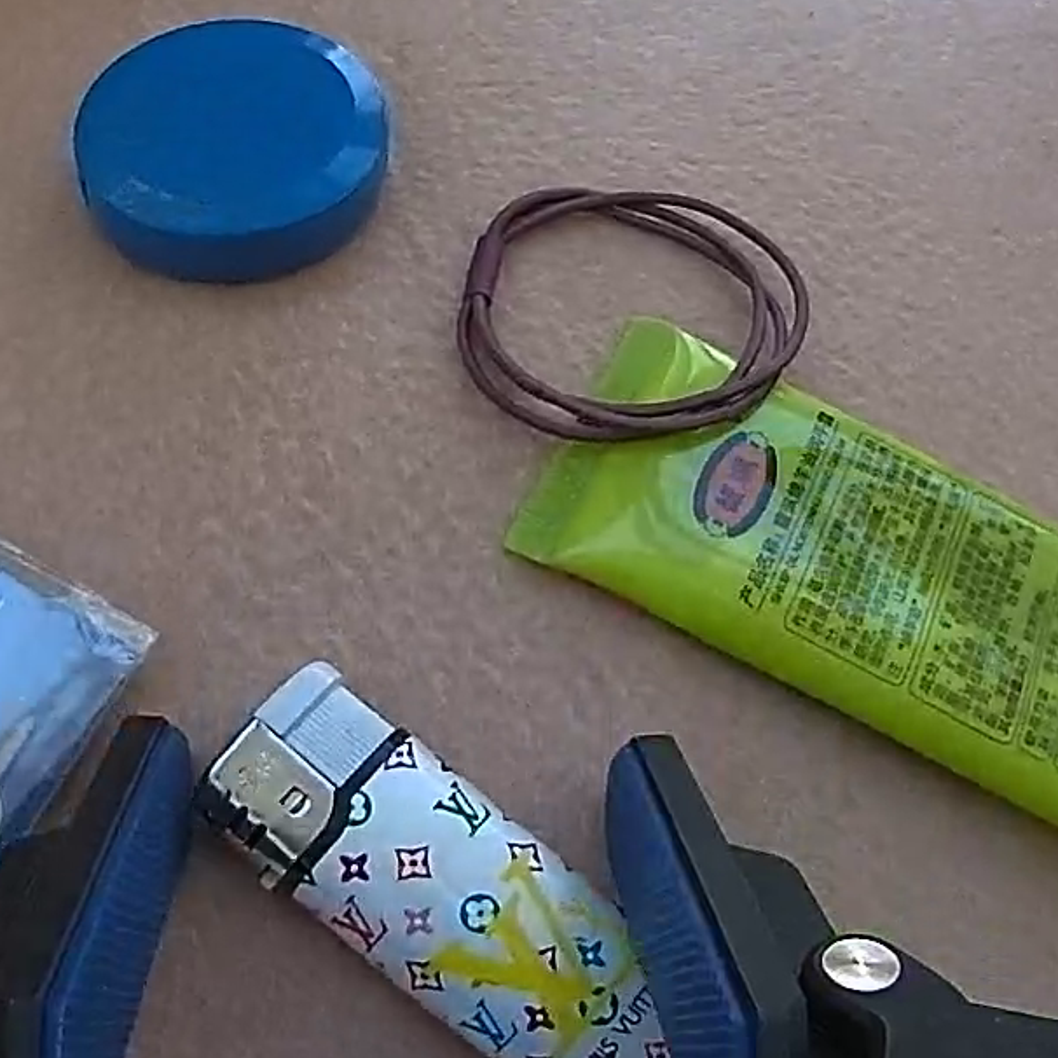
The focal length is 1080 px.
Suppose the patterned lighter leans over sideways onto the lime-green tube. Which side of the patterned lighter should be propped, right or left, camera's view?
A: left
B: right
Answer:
B
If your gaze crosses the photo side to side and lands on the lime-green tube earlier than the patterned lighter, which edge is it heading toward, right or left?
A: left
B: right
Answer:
A
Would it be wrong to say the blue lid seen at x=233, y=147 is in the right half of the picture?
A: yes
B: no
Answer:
A
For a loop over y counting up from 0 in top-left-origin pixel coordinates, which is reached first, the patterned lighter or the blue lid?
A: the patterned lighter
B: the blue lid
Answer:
B
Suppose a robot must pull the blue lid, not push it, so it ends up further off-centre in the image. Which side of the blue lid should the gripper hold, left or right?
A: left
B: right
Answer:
A
